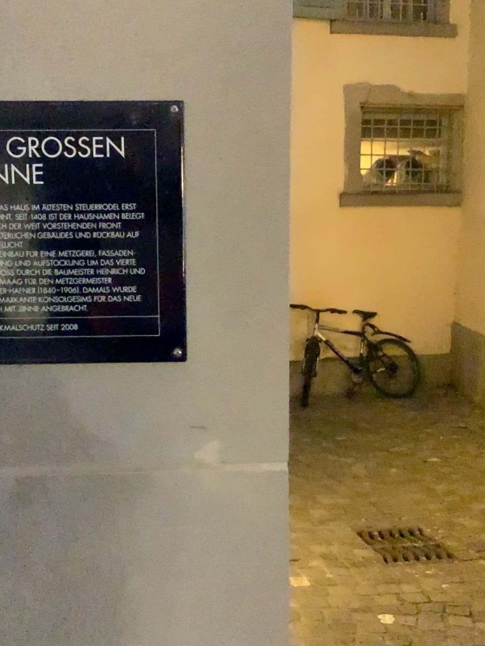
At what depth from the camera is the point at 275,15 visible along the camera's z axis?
0.85m

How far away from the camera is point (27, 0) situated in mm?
825

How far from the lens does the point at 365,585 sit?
3501 millimetres

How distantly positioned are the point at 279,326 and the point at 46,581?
0.39 metres

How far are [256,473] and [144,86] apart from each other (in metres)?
0.44

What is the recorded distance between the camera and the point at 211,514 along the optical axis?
906mm

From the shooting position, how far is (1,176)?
33.1 inches

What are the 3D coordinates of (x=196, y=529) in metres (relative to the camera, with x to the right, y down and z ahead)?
(-0.05, 0.24, 0.91)

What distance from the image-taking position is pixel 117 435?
0.89 meters

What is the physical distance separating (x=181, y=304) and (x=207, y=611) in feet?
1.18

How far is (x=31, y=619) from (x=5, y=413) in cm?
24

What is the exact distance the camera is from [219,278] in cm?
87

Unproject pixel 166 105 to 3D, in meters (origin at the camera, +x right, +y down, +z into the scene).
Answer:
(-0.08, -0.23, 0.85)

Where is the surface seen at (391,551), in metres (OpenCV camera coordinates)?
(0.72, 1.11, 3.91)

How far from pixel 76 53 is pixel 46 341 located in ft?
1.01

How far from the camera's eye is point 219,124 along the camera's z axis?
854mm

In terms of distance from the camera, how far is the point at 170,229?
0.86 metres
